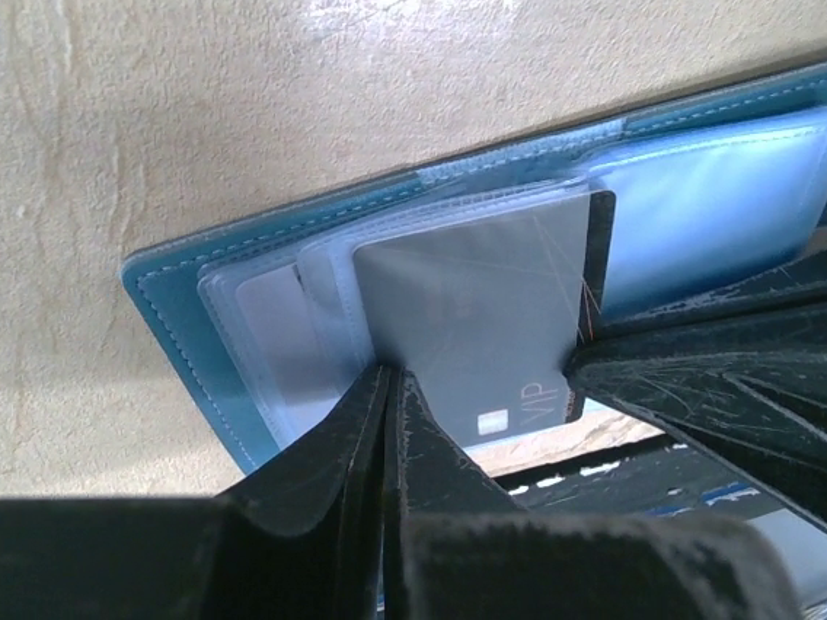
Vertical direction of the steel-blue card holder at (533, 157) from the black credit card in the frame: up
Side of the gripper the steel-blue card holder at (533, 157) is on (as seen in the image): right
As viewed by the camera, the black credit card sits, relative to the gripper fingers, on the right.
